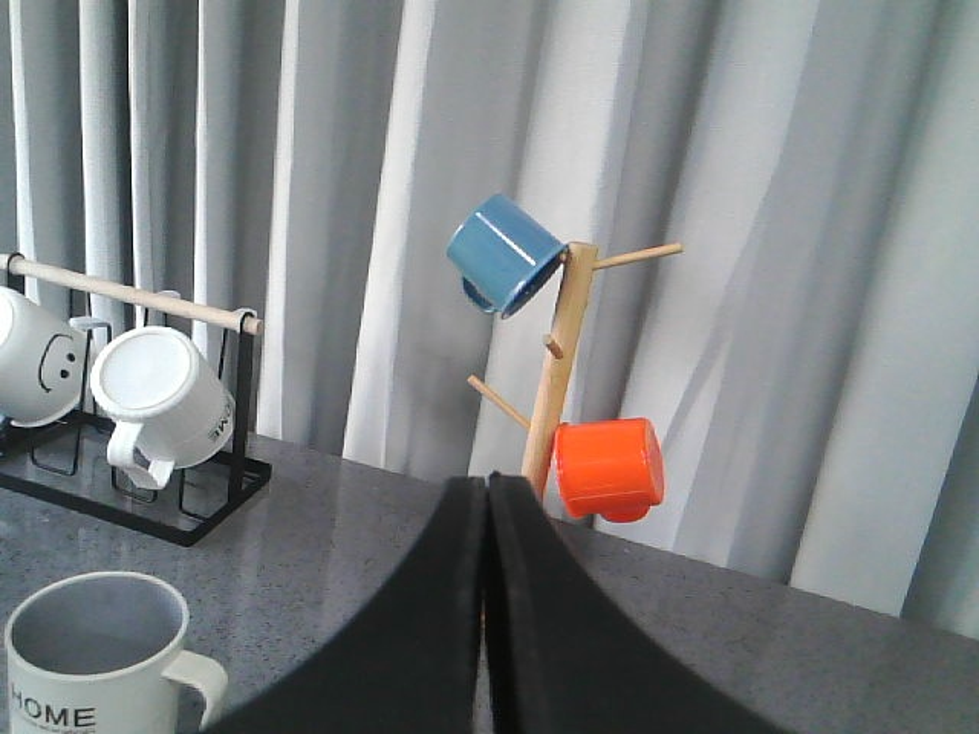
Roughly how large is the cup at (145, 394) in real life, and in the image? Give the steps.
True size ~ 11.4 cm
Edge pixels: (110, 344), (194, 464)
Size in pixels = sqrt((194 - 110)**2 + (464 - 344)**2) = 146 px
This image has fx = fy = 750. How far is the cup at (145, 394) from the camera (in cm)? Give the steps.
Distance = focal length * true size / size in pixels = 750 * 11.4 / 146 = 58.6 cm
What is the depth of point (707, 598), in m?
0.655
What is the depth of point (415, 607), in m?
0.077
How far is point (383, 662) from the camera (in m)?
0.067
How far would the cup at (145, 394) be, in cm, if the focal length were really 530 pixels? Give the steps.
Distance = focal length * true size / size in pixels = 530 * 11.4 / 146 = 41.4 cm
